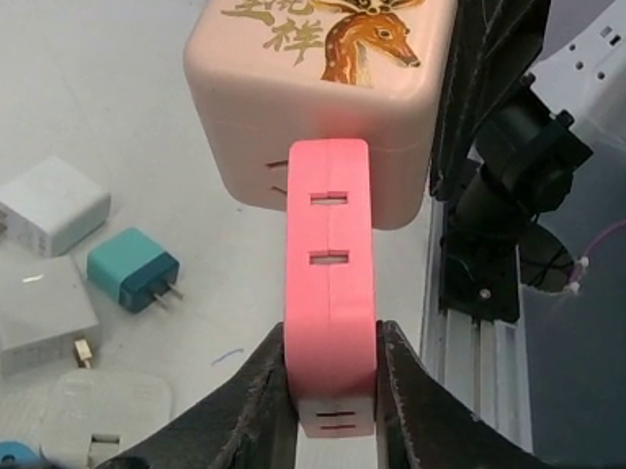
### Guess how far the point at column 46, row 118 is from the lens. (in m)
0.526 meters

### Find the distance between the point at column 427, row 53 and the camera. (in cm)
13.6 centimeters

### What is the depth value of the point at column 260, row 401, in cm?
9.9 centimeters

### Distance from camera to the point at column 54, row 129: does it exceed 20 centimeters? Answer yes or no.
Yes

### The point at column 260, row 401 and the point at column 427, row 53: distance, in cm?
8.1 centimeters

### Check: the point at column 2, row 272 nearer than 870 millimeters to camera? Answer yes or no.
Yes

